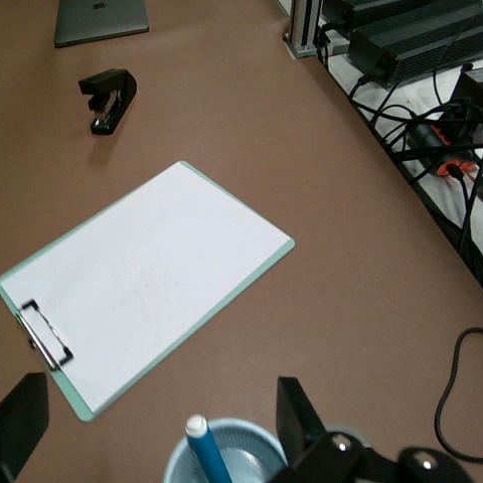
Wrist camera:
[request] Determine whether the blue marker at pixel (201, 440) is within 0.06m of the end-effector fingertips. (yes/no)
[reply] No.
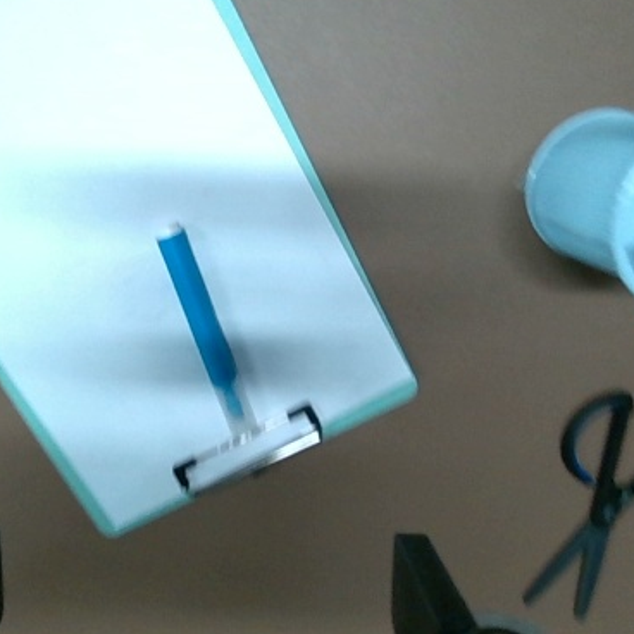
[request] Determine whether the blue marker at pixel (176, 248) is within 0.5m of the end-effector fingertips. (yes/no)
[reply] Yes.
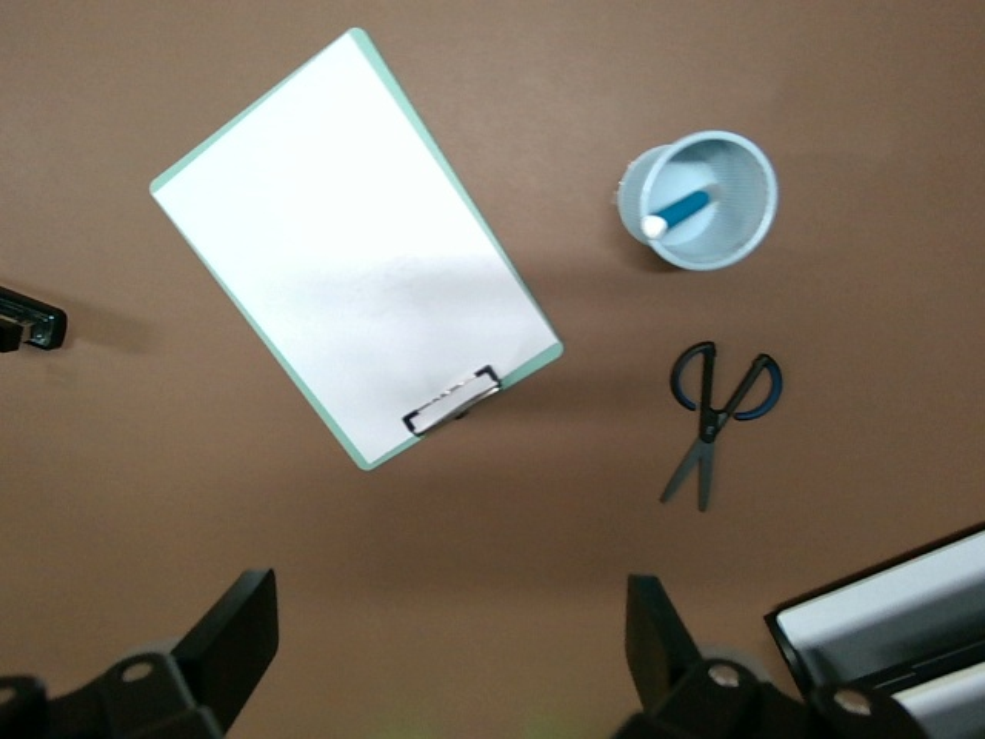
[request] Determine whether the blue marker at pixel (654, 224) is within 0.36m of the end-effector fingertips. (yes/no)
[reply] Yes.
